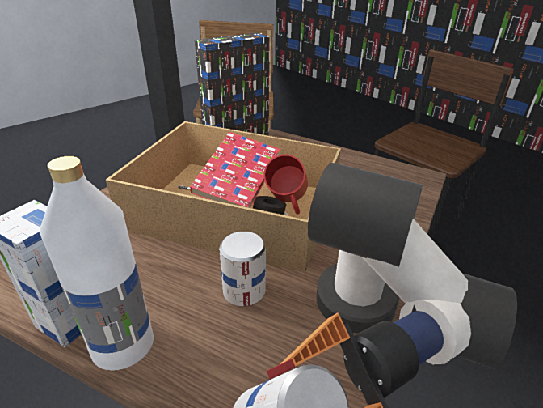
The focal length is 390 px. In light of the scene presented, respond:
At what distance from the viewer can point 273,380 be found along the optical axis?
350 mm

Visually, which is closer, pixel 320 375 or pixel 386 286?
pixel 320 375

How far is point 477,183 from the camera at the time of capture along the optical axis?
2.50 meters

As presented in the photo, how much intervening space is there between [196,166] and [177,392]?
624mm

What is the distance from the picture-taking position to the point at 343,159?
1.12 m

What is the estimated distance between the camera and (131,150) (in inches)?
109.41

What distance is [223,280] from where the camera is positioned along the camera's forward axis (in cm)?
66.2

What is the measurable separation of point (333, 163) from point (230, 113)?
2.152 feet

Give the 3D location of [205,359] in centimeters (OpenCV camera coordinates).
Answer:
(-9.7, 23.1, 59.4)

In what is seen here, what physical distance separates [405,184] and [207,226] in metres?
0.42

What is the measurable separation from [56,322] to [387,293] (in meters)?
0.51

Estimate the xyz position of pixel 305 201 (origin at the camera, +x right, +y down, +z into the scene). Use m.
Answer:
(0.081, -0.005, 0.931)

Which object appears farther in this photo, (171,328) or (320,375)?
(171,328)

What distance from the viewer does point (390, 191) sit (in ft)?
1.45

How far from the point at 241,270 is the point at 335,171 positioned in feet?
0.80

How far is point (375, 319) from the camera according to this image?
61.0 cm

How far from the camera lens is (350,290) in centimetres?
62.0

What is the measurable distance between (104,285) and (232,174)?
40.2 centimetres

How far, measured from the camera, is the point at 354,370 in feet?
1.37

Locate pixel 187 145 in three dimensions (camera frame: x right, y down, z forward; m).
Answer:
(-0.215, -0.151, 1.034)
